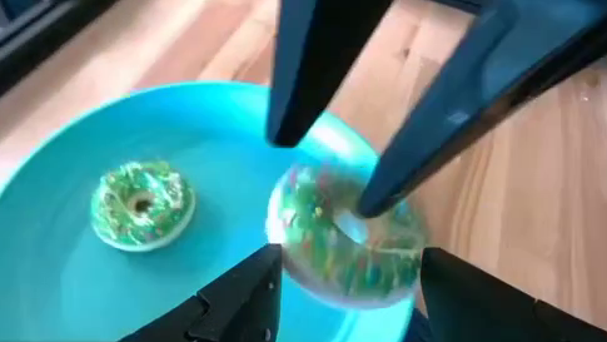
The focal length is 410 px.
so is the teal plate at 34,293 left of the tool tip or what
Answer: yes
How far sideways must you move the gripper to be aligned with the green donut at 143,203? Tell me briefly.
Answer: From here, 0.101 m left.
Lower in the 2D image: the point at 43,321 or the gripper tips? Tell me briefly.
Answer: In the 2D image, the point at 43,321 appears lower than the gripper tips.
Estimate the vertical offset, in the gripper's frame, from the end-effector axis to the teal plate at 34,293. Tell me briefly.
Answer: You'd move 0.051 m down.
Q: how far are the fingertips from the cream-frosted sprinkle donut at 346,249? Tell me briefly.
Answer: Around 0.009 m to the cream-frosted sprinkle donut at 346,249.
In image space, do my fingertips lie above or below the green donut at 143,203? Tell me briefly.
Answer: The fingertips appear below the green donut at 143,203 in the image.
